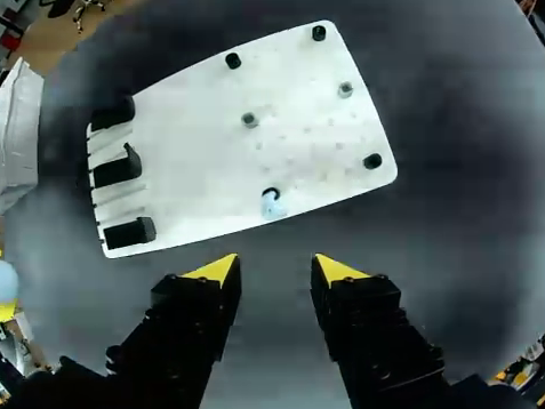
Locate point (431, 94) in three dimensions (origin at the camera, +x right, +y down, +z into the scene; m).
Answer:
(0.143, -0.094, 0.166)

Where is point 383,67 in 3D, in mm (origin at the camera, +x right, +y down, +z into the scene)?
(98, -118, 172)

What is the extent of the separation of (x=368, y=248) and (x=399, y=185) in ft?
0.18

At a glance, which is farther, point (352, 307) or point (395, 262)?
point (395, 262)

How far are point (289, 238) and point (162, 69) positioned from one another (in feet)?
0.70

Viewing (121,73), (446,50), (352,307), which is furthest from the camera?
(121,73)

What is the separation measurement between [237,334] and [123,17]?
427 mm

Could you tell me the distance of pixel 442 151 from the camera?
0.17 metres

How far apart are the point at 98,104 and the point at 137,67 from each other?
7.2cm

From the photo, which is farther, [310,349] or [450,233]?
[310,349]

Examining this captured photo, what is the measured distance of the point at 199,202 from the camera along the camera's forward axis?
0.645ft

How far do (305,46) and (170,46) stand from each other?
14.9 centimetres

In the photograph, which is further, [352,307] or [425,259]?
[425,259]

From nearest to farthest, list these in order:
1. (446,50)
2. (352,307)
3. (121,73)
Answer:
(352,307) < (446,50) < (121,73)

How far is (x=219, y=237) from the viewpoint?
0.20 metres

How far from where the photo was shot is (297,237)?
0.19 m

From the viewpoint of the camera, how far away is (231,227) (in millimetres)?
194

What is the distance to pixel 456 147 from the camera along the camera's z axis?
16.5 centimetres

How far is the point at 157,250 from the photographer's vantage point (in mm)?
212

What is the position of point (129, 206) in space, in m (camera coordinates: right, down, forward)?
(-0.140, 0.006, 0.209)

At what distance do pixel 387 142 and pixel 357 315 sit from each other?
145 mm

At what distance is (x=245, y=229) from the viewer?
7.57 inches

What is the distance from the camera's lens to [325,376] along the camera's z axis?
19.2cm
